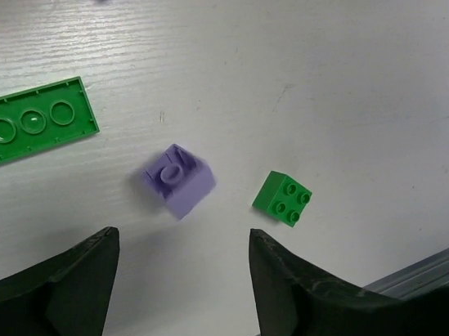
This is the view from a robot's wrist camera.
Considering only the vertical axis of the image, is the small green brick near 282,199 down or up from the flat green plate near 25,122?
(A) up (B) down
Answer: B
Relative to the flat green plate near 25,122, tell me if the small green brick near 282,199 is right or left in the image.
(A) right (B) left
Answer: A
